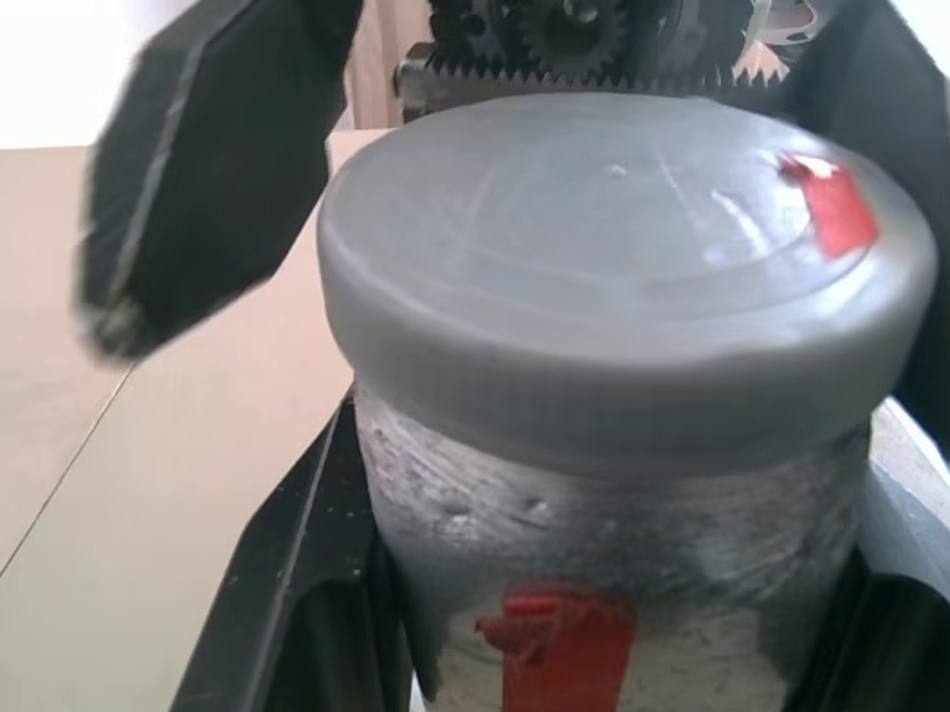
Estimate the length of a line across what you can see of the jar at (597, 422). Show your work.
Real span: about 4.1 cm
Endpoints: (359, 429), (867, 416)
Apparent span = sqrt((867 - 359)^2 + (429 - 416)^2) = 508 px
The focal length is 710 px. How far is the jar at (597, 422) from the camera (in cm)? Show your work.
Distance = focal length * real span / apparent span = 710 * 4.1 / 508 = 5.7 cm
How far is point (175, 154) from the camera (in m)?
0.061
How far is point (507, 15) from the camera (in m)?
0.102
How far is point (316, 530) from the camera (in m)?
0.063
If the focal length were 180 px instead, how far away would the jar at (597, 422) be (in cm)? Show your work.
Distance = focal length * real span / apparent span = 180 * 4.1 / 508 = 1.5 cm
